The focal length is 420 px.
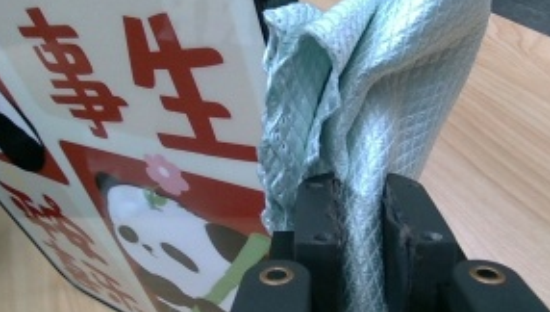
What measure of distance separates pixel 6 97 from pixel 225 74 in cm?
14.4

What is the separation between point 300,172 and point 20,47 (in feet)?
0.403

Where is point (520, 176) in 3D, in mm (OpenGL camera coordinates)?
(170, -14, -272)

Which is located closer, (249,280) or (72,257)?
(249,280)

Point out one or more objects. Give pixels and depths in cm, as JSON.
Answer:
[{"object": "pale green cleaning cloth", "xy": [368, 78], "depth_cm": 8.9}]

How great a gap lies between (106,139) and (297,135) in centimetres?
10.2

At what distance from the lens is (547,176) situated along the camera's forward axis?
26.4cm

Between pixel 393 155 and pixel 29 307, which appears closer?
pixel 393 155

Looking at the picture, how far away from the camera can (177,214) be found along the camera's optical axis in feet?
0.566

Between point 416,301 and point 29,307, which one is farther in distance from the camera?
point 29,307

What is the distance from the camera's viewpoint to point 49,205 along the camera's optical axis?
0.854 ft

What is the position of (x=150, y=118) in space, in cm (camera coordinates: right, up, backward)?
(-4.0, 1.2, -14.2)

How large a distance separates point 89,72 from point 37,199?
15.6 centimetres

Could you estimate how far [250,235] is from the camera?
0.149m

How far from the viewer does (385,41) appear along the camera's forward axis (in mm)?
87

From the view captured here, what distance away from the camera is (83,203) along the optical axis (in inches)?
8.86

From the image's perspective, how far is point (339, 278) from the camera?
0.076 m

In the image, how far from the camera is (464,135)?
1.023ft
